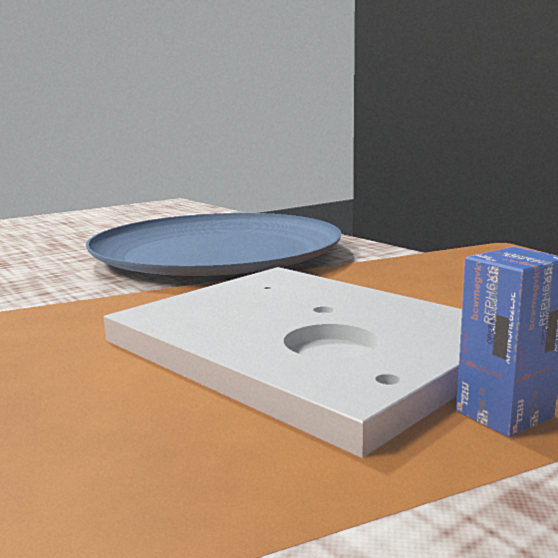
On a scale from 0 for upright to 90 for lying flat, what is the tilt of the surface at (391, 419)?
0°
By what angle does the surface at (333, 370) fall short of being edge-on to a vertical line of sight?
90°
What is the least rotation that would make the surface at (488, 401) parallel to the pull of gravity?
0°
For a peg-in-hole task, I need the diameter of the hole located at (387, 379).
0.01 metres
